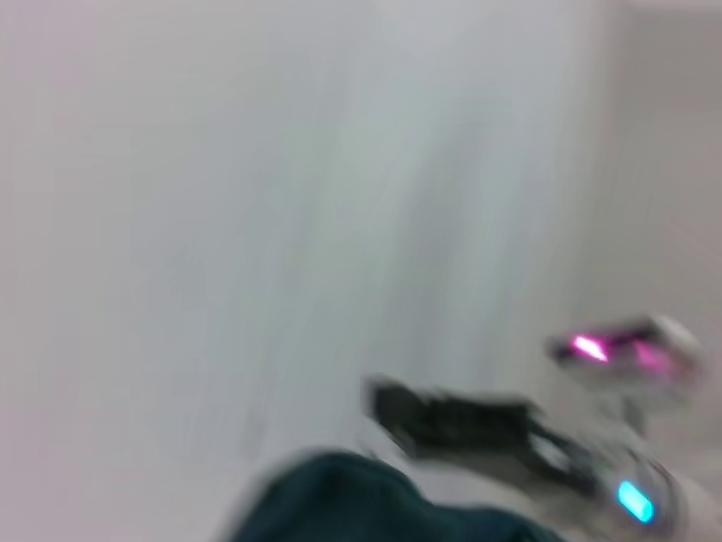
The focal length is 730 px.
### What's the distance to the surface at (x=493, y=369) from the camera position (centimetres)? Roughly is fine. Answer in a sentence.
The distance between the lens and the surface at (x=493, y=369) is 125 centimeters.

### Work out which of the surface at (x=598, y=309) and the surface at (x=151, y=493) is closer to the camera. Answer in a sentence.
In the depth comparison of the surface at (x=598, y=309) and the surface at (x=151, y=493), the closer one is the surface at (x=151, y=493).

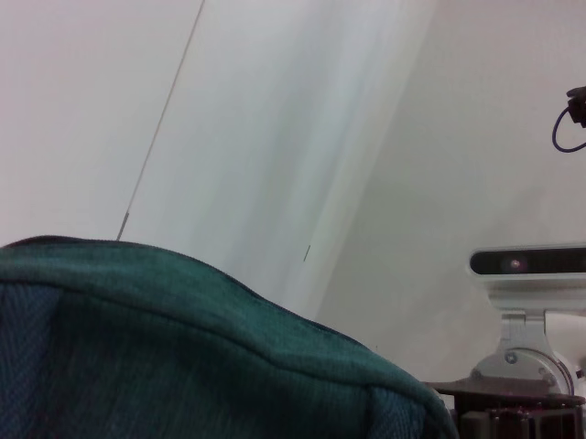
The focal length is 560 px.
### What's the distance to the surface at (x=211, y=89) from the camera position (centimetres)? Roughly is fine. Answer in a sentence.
The distance between the lens and the surface at (x=211, y=89) is 63 centimeters.

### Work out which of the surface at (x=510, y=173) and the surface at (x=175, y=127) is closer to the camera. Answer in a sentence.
In the depth comparison of the surface at (x=510, y=173) and the surface at (x=175, y=127), the closer one is the surface at (x=175, y=127).

